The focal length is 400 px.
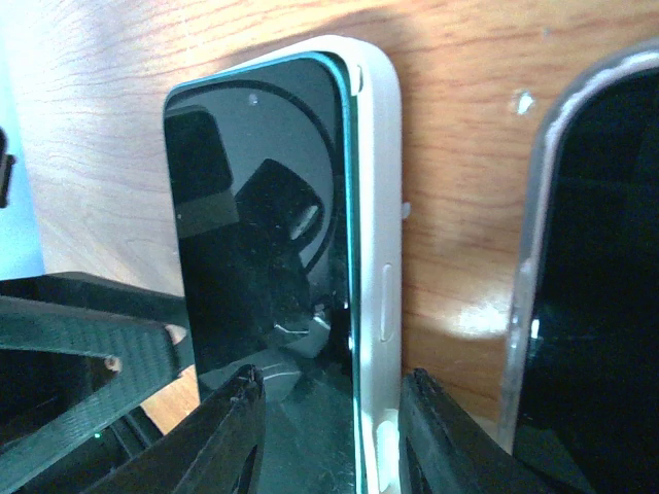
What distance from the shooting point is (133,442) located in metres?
0.288

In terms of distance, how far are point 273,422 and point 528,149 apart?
0.308 feet

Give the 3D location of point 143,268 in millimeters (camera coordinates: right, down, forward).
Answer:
(-102, 13, 220)

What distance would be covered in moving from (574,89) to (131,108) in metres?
0.190

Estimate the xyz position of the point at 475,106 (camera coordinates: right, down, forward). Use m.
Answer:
(0.028, -0.026, 0.076)

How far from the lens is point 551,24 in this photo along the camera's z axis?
65 mm

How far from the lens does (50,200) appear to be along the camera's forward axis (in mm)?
362

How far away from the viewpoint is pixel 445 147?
0.270 feet

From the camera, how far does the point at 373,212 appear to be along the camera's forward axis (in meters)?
0.082

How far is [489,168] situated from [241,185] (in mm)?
59

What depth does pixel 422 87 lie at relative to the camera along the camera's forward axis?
83mm

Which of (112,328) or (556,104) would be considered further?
(112,328)

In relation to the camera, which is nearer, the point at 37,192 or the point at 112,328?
the point at 112,328

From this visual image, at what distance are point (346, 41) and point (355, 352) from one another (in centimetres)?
6.5

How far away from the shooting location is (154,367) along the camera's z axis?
4.35 inches

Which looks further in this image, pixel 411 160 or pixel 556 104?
pixel 411 160

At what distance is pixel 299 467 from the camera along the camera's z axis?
0.362 ft
